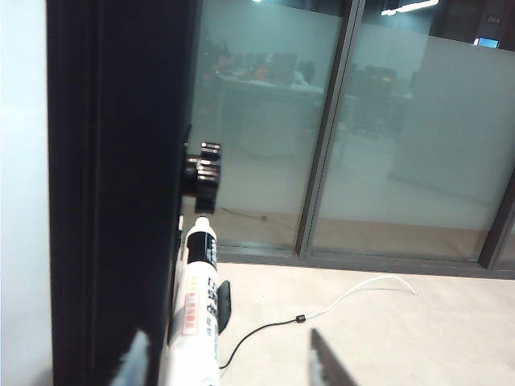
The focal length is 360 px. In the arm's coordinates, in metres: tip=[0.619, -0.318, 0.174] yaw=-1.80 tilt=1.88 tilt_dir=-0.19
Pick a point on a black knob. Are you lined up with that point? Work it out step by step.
Black knob: pixel (202, 172)
Where the gripper would land if it went straight down: (222, 371)
Offset right in the picture ≈ -0.015 m
Offset up in the picture ≈ 0.018 m
Picture right, in the arm's axes = (cos(yaw), sin(yaw)) = (cos(-1.80), sin(-1.80)) = (-0.227, -0.974)
Picture up, in the arm's axes = (-sin(yaw), cos(yaw)) = (0.974, -0.227)
Move = offset right · picture right + offset up · picture up = -0.015 · (-0.227, -0.974) + 0.018 · (0.974, -0.227) = (0.021, 0.011) m
Target = tip + move = (0.619, -0.318) + (0.021, 0.011) = (0.640, -0.307) m
Distance to move = √(0.021² + 0.011²) = 0.024 m
Lined up (within 0.02 m)? 0.024 ≥ 0.02, so no
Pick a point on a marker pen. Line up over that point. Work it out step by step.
Marker pen: pixel (197, 314)
Where the gripper would land if it went straight down: (222, 371)
Offset right in the picture ≈ -0.011 m
Offset up in the picture ≈ 0.020 m
Picture right, in the arm's axes = (cos(yaw), sin(yaw)) = (cos(-1.80), sin(-1.80)) = (-0.227, -0.974)
Picture up, in the arm's axes = (-sin(yaw), cos(yaw)) = (0.974, -0.227)
Move = offset right · picture right + offset up · picture up = -0.011 · (-0.227, -0.974) + 0.020 · (0.974, -0.227) = (0.022, 0.006) m
Target = tip + move = (0.619, -0.318) + (0.022, 0.006) = (0.641, -0.312) m
Distance to move = √(0.022² + 0.006²) = 0.023 m
Lined up already (within 0.02 m)? 0.023 ≥ 0.02, so no
